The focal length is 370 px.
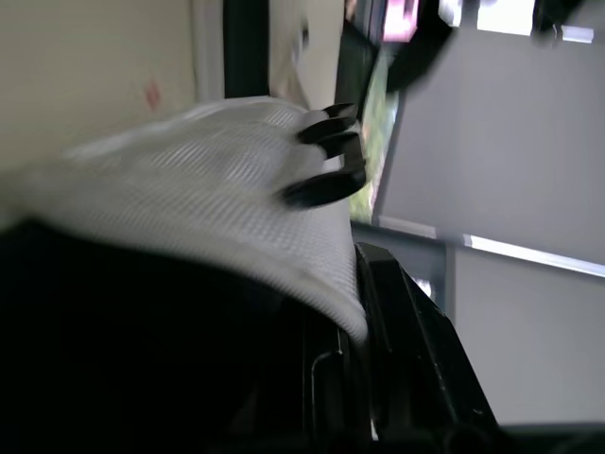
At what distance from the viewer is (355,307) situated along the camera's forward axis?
6.7cm

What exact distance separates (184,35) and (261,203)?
0.229 meters

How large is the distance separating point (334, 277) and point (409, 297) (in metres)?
0.015

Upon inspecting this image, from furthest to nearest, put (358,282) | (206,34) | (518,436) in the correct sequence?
(206,34) → (358,282) → (518,436)

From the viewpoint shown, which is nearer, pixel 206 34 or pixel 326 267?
pixel 326 267

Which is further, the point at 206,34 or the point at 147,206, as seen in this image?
the point at 206,34

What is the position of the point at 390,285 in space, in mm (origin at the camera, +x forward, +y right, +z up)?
(71, 17, -10)

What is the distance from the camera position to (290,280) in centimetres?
6.5

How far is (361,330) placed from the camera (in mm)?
65

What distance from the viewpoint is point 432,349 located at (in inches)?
2.43

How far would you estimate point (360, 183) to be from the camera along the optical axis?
79 mm

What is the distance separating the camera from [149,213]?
6.7 cm

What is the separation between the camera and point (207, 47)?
0.268m

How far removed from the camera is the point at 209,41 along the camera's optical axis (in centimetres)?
26.9

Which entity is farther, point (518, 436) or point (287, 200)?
point (287, 200)

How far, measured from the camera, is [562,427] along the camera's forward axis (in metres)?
0.054

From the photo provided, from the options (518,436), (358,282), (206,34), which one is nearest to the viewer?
(518,436)

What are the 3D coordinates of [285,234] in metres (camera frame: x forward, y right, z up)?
(0.068, -0.003, 0.000)

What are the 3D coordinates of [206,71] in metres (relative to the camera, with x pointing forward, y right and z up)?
(0.272, -0.072, 0.119)

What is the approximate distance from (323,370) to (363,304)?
0.015m

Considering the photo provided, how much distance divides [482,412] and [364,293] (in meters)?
0.027
